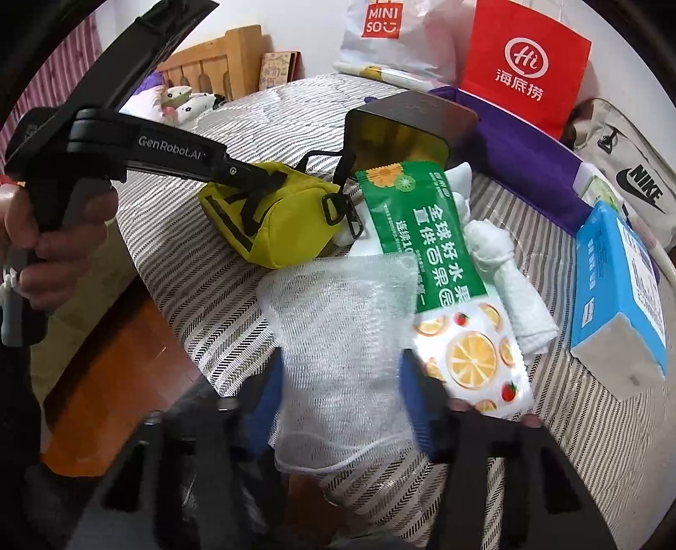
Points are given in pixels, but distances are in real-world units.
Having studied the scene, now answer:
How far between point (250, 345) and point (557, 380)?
0.19 metres

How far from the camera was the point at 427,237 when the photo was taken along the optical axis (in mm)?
136

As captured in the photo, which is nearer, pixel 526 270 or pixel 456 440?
pixel 456 440

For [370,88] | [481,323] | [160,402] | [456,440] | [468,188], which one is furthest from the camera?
[160,402]

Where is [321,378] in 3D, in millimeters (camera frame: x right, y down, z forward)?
(-11, 44, 121)

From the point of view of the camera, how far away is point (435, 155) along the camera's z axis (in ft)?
0.48

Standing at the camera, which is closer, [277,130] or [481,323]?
[481,323]

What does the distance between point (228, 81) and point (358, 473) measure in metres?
1.23

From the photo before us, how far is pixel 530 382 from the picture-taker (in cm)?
12.0

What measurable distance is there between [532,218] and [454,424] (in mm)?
229

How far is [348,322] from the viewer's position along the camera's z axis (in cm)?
13.7

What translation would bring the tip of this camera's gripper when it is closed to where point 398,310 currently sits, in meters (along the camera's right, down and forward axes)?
(0.028, -0.025, 0.005)

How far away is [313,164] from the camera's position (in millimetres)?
213

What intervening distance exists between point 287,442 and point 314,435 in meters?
0.01

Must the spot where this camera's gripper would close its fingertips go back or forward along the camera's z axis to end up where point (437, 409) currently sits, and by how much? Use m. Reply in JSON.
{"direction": "back", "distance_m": 0.053}

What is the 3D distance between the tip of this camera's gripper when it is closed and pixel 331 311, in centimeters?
2.8

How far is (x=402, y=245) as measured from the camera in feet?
0.45

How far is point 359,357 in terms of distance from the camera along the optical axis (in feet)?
0.42

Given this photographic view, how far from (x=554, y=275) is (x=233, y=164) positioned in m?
0.26

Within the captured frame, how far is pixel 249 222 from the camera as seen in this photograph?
0.16 m

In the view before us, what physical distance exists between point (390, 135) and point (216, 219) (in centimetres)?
13.3

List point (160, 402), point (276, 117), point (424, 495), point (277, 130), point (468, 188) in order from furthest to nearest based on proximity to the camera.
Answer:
point (160, 402) → point (276, 117) → point (277, 130) → point (468, 188) → point (424, 495)

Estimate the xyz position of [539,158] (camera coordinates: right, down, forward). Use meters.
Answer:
(0.299, -0.197, 0.276)

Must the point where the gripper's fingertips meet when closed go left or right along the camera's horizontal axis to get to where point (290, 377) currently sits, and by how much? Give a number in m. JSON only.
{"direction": "left", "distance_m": 0.027}

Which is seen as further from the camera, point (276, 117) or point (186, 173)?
point (276, 117)

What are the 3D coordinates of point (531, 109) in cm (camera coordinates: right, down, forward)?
(35.6, -33.8, 30.5)

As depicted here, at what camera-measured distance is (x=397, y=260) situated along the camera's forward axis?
0.14 m
